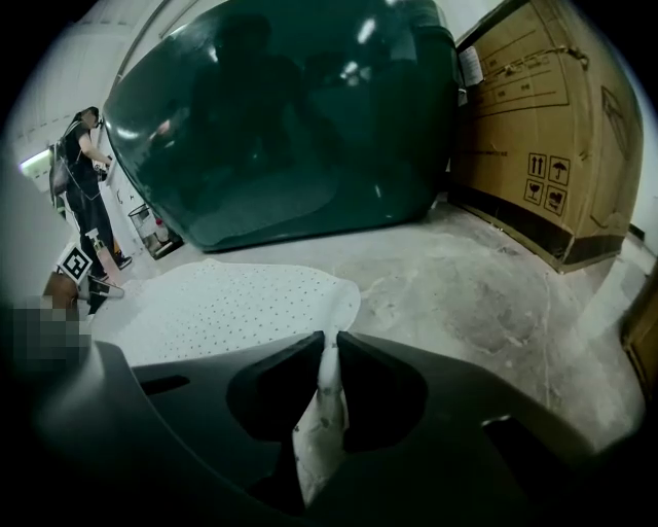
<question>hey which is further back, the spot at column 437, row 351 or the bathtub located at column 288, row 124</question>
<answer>bathtub located at column 288, row 124</answer>
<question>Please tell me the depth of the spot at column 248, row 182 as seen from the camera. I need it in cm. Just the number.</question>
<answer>27.1</answer>
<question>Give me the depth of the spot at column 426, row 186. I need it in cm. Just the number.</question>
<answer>29.7</answer>
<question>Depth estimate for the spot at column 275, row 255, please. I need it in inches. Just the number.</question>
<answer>12.5</answer>
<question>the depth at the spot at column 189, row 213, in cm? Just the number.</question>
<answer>31.6</answer>
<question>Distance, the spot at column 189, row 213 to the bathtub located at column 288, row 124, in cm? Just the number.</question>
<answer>33.5</answer>
